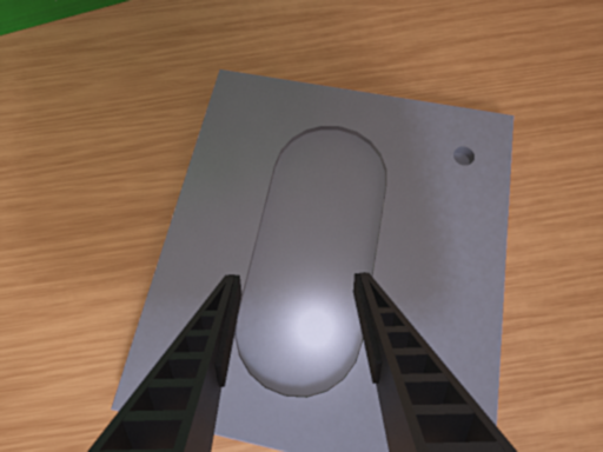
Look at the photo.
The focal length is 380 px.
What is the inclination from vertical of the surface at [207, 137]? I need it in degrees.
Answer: 90
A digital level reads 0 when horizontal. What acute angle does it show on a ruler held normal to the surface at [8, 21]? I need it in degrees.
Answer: 0
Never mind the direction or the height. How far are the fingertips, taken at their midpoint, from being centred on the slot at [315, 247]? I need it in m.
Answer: 0.017
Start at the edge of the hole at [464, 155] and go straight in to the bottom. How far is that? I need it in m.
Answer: 0.005
